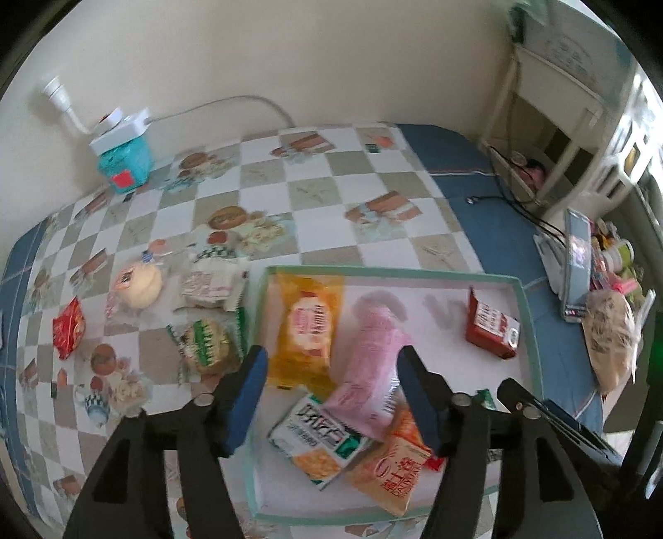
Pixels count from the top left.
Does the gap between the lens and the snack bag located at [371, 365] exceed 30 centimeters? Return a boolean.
False
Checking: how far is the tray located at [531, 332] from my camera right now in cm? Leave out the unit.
21.9
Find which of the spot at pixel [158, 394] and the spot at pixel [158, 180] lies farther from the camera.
spot at pixel [158, 180]
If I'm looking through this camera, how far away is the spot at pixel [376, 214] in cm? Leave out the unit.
31.3
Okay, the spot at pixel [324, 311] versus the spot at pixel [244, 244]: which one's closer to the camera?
spot at pixel [324, 311]
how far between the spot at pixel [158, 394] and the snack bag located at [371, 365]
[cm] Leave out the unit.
21.3
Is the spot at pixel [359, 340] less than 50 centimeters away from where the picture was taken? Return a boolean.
True
